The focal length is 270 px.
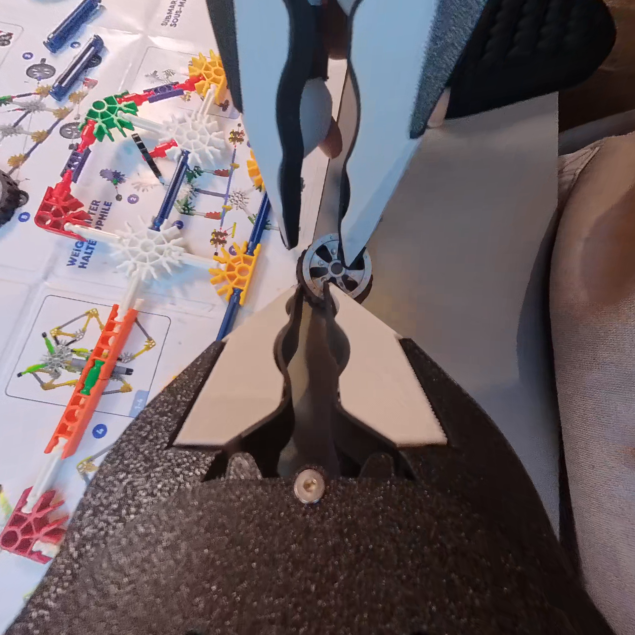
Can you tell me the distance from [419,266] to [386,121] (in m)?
0.090

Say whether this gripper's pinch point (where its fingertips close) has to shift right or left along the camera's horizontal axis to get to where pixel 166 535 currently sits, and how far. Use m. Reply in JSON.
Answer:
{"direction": "left", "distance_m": 0.026}

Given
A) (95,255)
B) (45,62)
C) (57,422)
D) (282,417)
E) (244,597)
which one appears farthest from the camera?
(45,62)

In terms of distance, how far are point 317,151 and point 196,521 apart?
0.200m

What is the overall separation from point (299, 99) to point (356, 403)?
0.414 feet

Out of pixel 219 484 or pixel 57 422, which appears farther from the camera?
pixel 57 422

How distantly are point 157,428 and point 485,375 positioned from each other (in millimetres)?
161

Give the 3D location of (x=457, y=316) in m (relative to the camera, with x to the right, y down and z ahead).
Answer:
(0.084, -0.001, 0.159)

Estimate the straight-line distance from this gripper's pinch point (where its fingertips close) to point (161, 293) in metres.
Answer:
0.090

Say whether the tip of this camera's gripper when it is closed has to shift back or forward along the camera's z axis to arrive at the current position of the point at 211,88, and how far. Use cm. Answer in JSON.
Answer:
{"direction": "forward", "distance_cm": 2.0}

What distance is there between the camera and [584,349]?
0.412ft

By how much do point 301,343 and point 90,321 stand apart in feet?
0.382

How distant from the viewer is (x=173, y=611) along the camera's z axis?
3.8 centimetres

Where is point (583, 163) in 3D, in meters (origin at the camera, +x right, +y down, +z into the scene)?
(0.184, -0.107, 0.184)

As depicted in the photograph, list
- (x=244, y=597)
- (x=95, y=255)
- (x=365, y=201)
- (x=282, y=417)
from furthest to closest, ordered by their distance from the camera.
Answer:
(x=95, y=255) > (x=365, y=201) > (x=282, y=417) > (x=244, y=597)

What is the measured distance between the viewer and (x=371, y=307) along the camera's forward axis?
0.519ft

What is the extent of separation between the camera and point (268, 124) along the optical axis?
11.3cm

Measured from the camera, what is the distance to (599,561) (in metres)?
0.116

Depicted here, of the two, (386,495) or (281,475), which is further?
(281,475)

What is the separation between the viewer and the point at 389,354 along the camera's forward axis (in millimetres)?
90

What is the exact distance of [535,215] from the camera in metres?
0.177

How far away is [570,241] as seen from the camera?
0.155m

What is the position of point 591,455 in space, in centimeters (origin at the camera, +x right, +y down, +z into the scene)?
(12.4, 6.2, 12.0)

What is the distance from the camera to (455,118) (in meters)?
0.191

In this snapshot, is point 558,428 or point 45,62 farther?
point 45,62

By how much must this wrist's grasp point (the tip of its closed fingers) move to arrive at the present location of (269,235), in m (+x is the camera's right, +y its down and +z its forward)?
(-0.030, -0.036, 0.012)

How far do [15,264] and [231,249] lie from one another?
0.395 ft
